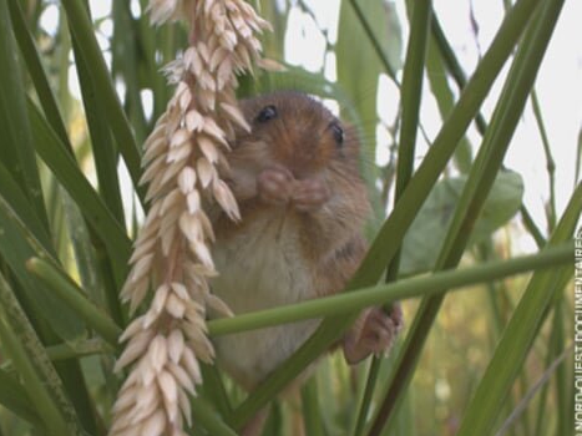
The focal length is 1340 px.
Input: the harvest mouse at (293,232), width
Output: 26 millimeters
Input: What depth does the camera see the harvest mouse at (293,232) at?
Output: 231 millimeters
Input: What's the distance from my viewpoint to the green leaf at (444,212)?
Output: 249 millimeters
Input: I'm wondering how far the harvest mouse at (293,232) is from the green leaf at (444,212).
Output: 34 millimeters
